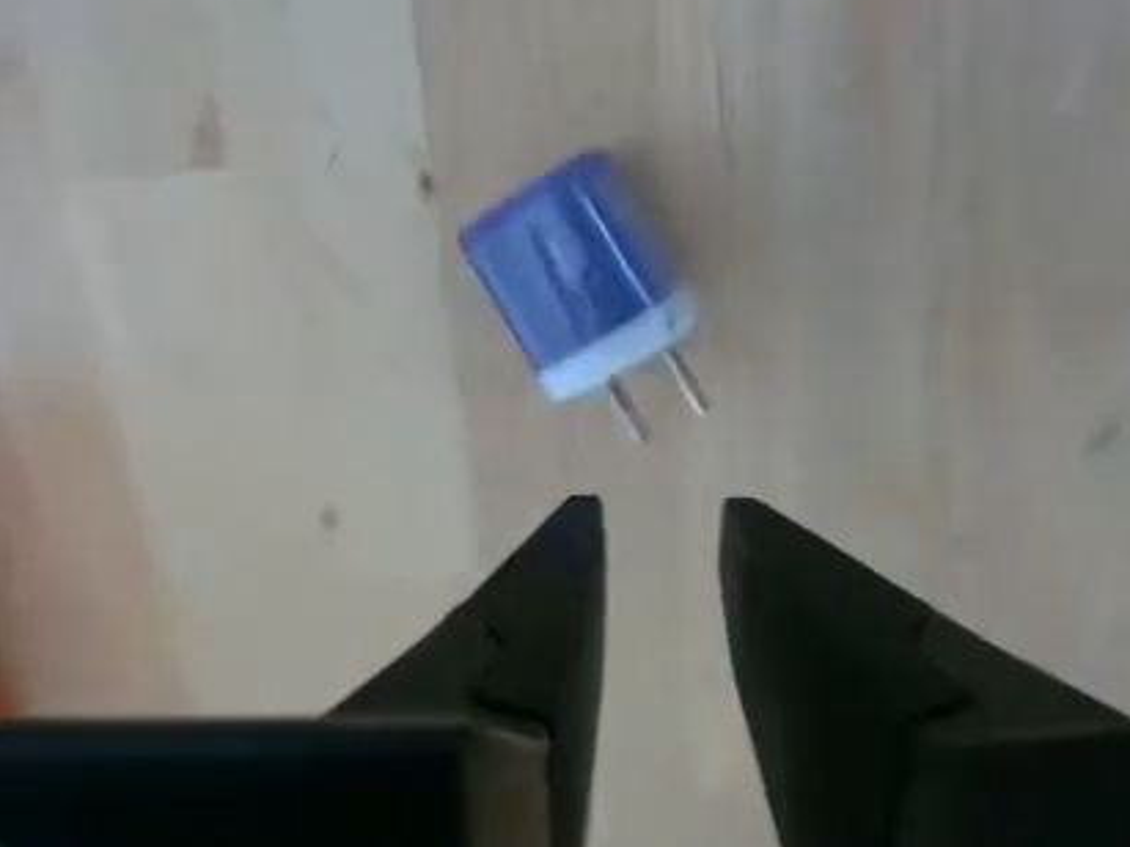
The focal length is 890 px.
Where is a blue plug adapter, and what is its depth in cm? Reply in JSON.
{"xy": [575, 281], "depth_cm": 15.1}
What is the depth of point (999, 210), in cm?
14.9
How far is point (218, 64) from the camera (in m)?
0.179
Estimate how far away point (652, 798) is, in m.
0.220
